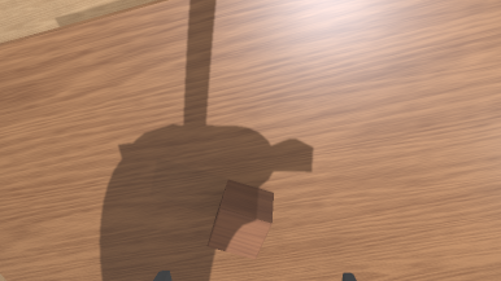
1. Which is the closer one to the gripper tips, the point at <117, 176> or the cube at <242, 220>?
cube at <242, 220>
2. Should you shift left or right to be lined up with the point at <120, 69>?
left
3. How far ahead of your fingertips is the point at <120, 69>, counting only the way the gripper faces, in mm? Leave out the unit.
154
